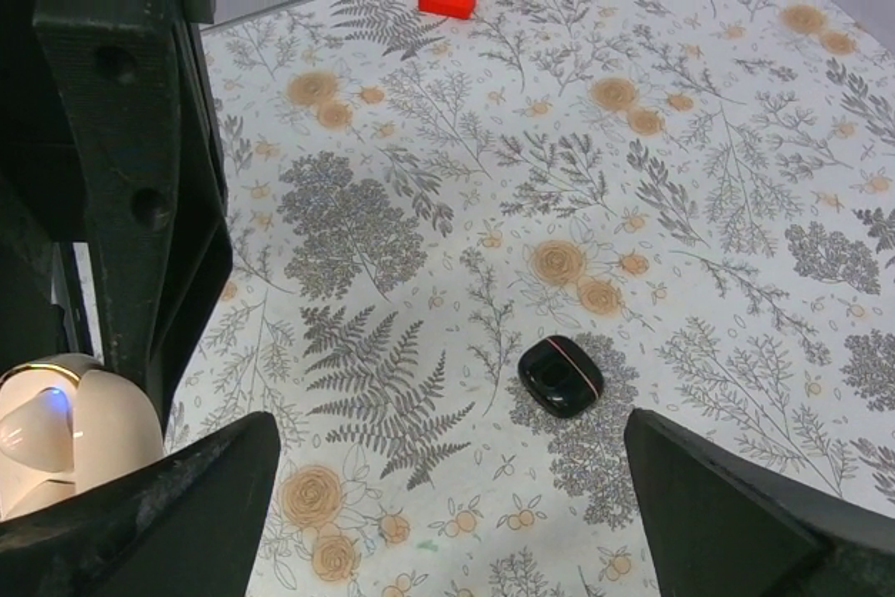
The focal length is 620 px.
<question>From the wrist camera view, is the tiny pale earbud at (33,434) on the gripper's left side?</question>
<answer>Yep</answer>
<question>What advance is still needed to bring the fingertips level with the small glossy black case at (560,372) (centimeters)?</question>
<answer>15.9</answer>
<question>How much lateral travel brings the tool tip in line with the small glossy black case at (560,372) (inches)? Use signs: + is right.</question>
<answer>2.7</answer>
